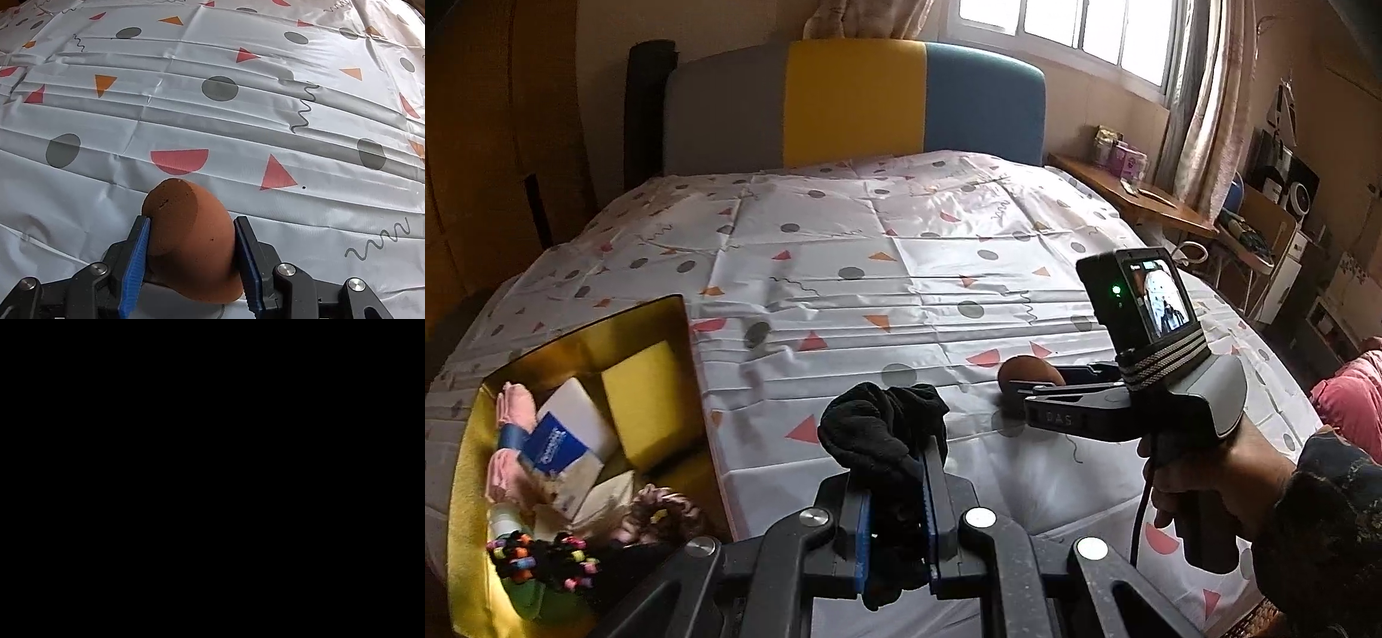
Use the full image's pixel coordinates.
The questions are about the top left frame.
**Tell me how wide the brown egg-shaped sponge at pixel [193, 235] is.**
Approximately 38 millimetres.

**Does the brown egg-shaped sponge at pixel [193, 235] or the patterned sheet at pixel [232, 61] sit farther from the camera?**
The patterned sheet.

